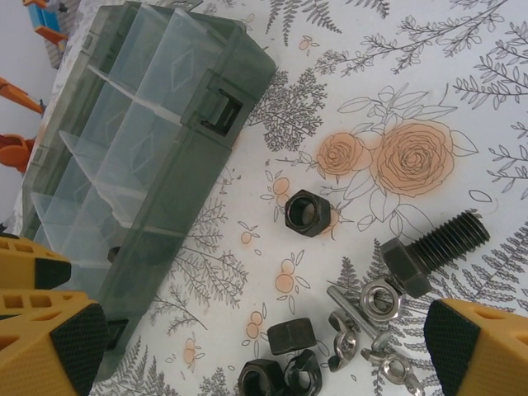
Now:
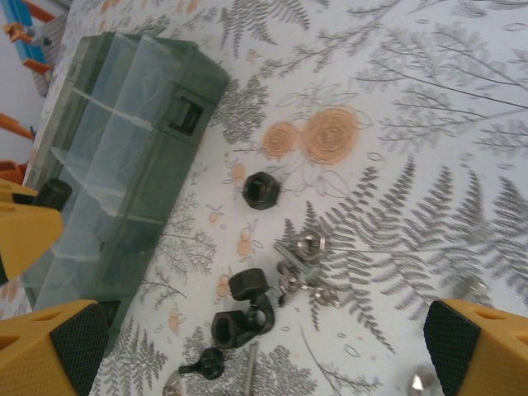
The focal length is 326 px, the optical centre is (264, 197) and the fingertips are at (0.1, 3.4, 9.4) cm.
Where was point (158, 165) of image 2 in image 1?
[185, 169]
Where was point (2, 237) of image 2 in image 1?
out of view
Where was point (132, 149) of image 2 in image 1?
[153, 143]
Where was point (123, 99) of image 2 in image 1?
[146, 84]
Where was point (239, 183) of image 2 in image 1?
[282, 202]
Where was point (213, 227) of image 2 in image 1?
[245, 250]
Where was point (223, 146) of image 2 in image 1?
[264, 152]
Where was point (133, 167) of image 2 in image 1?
[155, 167]
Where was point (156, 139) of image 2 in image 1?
[185, 139]
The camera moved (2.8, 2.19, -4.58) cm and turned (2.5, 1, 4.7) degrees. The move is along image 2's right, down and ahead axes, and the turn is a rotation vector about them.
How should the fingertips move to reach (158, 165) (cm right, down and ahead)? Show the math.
In image 1: (185, 169)
Lens distortion: small
With the camera's turn undone = (185, 169) rotated by (-2.5, -1, -4.7) degrees = (178, 190)
Disparity in y = 190 - 165 = 25 px
Pixels from centre = 190 - 197 = -7 px
Depth = (focal length · move down - pixels from centre · move ahead) / disparity = (326 · 2.19 - (-7) · (-4.58)) / 25 = (713.94 - 32.06) / 25 = 681.88 / 25 = 27.3 cm
Right of the camera = (x - centre x) · depth / focal length = (158 - 264) · 27.3 / 326 = -8.9 cm
Down from the camera = (y - centre y) · depth / focal length = (165 - 197) · 27.3 / 326 = -2.7 cm
From the fingertips = (right, down, depth) - fingertips = (-8.9, -2.7, 27.3) - (0.1, 3.4, 9.4) = (-9.0, -6.1, 17.9) cm
Would the fingertips close on that exact spot? no
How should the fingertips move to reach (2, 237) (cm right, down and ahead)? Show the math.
In image 1: out of view, so can't triangulate
Depth ≈ 15.3 cm
Right of the camera ≈ -12.5 cm
Down from the camera ≈ 1.9 cm
From the fingertips = (right, down, depth) - fingertips = (-12.5, 1.9, 15.3) - (0.1, 3.4, 9.4) = (-12.6, -1.5, 5.9) cm
Would the fingertips close on that exact spot? no
